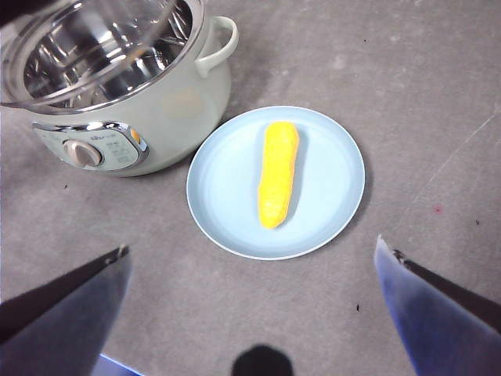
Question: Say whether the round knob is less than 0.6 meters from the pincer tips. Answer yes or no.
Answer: yes

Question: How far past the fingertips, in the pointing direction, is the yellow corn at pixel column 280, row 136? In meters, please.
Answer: 0.274 meters

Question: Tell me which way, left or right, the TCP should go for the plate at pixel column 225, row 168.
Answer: left

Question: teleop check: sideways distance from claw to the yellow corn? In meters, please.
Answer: 0.028 meters right

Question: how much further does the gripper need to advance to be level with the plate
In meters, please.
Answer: 0.293 meters

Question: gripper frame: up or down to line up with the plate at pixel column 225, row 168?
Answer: down

